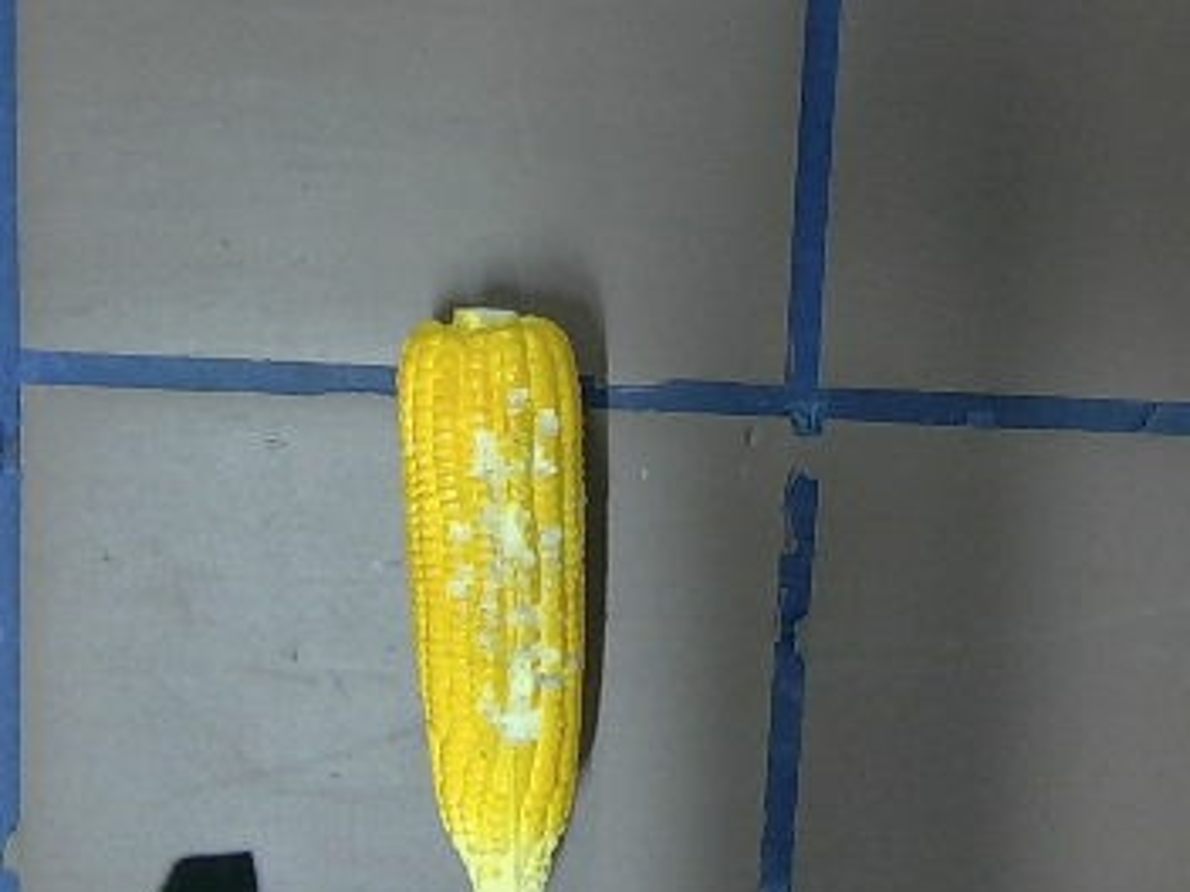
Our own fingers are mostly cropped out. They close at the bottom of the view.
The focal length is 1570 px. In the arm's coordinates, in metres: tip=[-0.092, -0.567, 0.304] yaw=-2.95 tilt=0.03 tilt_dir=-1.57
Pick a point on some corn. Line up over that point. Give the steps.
Corn: pixel (495, 471)
Where the gripper would land: (648, 433)
Gap right in the picture ≈ -0.042 m
Gap up in the picture ≈ -0.002 m
Picture right, in the arm's axes = (cos(yaw), sin(yaw)) = (cos(-2.95), sin(-2.95)) = (-0.982, -0.190)
Picture up, in the arm's axes = (-sin(yaw), cos(yaw)) = (0.190, -0.982)
Move = gap right · picture right + gap up · picture up = -0.042 · (-0.982, -0.190) + (-0.002) · (0.190, -0.982) = (0.041, 0.010) m
Target = tip + move = (-0.092, -0.567) + (0.041, 0.010) = (-0.051, -0.557) m
Distance to move = √(0.041² + 0.010²) = 0.042 m
Already lined up (within 0.02 m)? 0.042 ≥ 0.02, so no
